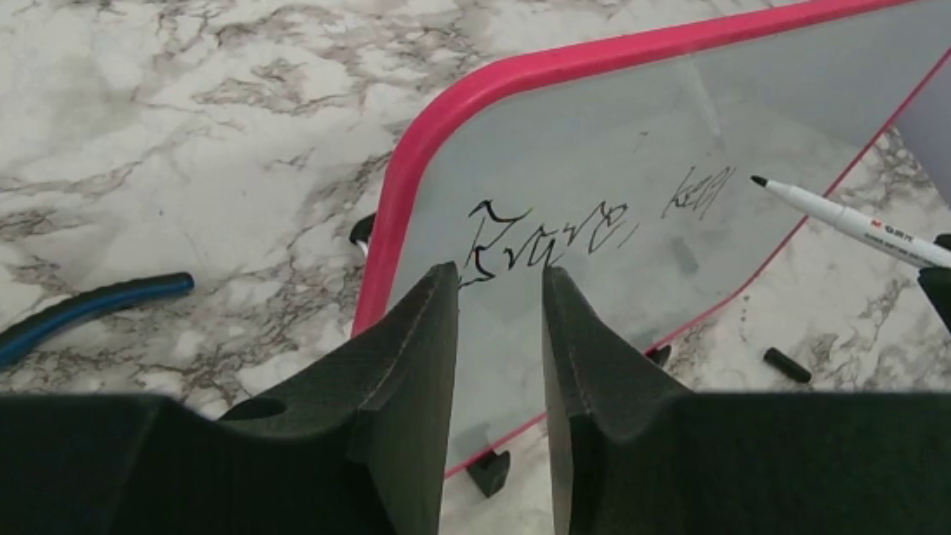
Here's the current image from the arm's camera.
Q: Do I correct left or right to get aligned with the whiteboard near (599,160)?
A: Right
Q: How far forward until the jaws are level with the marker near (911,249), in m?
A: 0.060 meters
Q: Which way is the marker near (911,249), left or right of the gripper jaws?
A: Right
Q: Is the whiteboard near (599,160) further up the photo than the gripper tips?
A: Yes
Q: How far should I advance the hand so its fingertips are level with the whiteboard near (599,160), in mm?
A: 49 millimeters
